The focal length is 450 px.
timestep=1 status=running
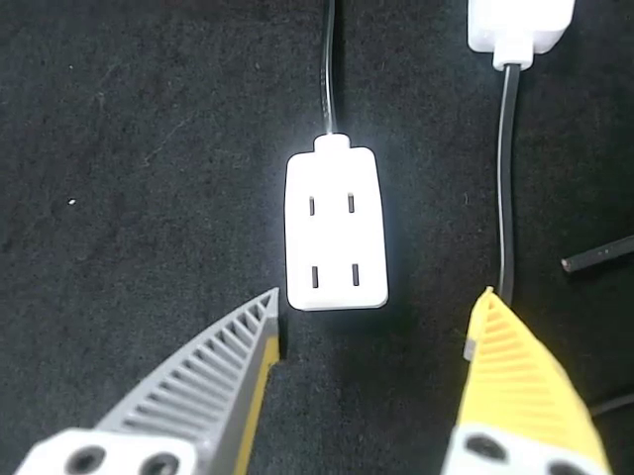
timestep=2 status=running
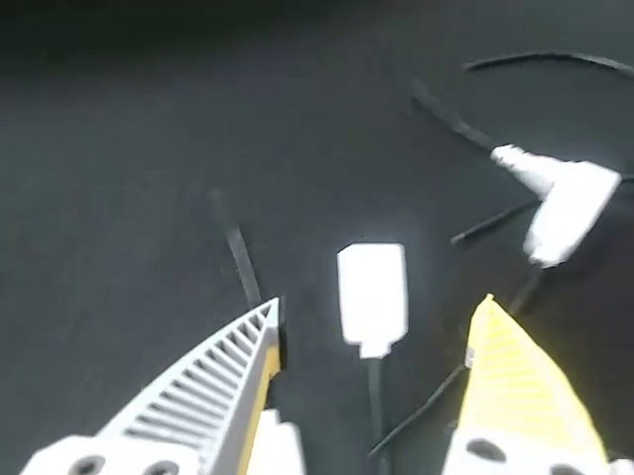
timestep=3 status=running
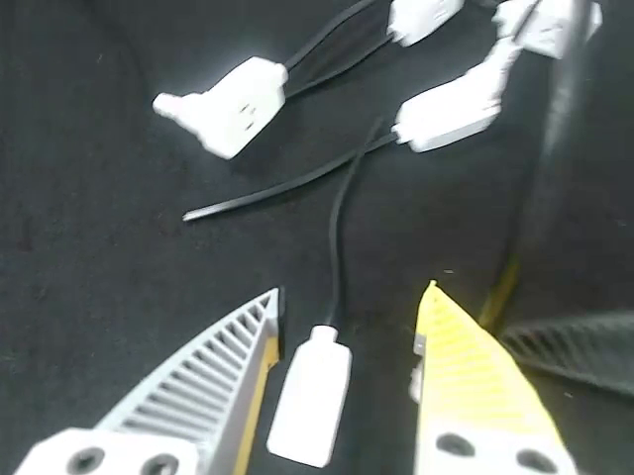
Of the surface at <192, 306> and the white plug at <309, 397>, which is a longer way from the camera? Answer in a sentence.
That's the surface at <192, 306>.
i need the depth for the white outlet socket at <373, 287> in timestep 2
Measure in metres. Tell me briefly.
Somewhere near 0.223 m.
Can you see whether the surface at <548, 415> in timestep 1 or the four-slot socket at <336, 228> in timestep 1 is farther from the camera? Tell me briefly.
Looks like the four-slot socket at <336, 228> in timestep 1.
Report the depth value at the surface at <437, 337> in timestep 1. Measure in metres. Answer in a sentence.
That's 0.142 m.
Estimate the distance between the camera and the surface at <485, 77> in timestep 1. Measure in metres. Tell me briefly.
Roughly 0.152 m.
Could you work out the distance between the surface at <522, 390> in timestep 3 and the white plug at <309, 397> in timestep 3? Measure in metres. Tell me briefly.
Best guess: 0.118 m.
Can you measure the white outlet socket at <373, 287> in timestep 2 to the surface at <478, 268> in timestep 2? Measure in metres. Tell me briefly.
Close to 0.064 m.
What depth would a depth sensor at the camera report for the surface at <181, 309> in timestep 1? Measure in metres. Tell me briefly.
Approximately 0.154 m.
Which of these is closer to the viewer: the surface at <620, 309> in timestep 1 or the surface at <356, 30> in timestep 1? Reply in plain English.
The surface at <620, 309> in timestep 1, by the look of it.
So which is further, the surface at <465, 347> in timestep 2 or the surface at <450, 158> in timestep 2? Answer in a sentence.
The surface at <450, 158> in timestep 2 is further.
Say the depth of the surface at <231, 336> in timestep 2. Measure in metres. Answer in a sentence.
It's 0.107 m away.
